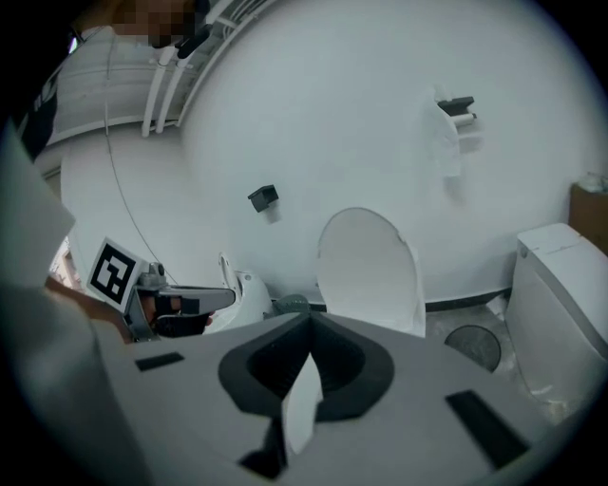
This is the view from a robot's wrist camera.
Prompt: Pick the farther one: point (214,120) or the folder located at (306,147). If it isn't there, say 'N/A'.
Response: N/A

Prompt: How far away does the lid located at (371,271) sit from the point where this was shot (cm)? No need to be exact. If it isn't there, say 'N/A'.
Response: 46 cm

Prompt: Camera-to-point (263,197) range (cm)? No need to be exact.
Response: 87 cm

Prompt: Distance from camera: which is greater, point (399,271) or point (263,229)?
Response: Point (263,229)

